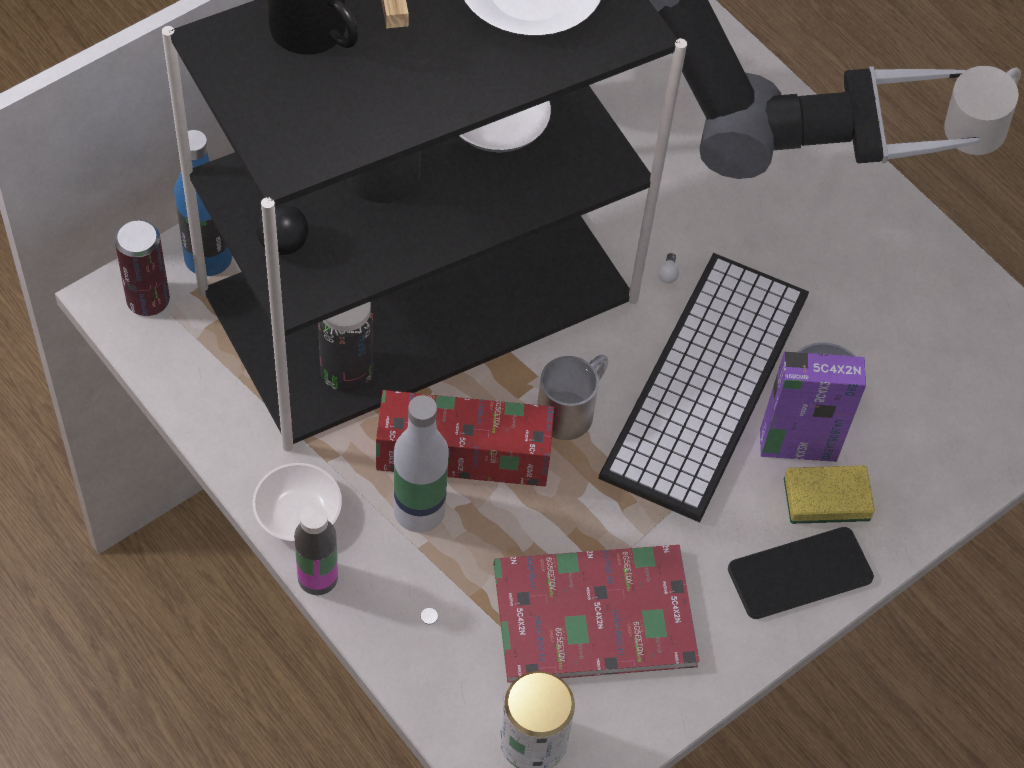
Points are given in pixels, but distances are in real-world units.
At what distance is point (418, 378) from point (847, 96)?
0.625m

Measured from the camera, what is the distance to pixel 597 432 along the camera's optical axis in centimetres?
241.5

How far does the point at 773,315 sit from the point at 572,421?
0.311 m

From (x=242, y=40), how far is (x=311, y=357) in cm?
48.0

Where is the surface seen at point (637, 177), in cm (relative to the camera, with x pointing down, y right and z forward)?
(-23.6, 14.3, 231.0)

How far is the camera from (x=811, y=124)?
2.455 metres

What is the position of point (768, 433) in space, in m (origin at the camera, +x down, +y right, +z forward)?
(0.058, 0.300, 2.362)

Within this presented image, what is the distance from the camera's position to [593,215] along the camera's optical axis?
2.584 m

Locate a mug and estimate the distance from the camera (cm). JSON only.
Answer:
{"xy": [982, 107], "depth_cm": 243.1}

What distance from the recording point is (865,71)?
8.174 feet

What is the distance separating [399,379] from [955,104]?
2.454 ft

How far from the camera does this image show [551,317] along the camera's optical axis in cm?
248.4

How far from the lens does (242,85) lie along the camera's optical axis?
205.0cm

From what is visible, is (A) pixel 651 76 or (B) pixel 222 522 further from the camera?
(B) pixel 222 522

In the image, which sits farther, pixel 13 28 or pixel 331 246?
pixel 13 28

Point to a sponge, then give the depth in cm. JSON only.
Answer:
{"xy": [829, 494], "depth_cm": 235.9}

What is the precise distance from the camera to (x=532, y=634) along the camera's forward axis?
225.5 centimetres

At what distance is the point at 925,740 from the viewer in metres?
3.092

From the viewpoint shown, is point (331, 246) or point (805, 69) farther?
point (805, 69)
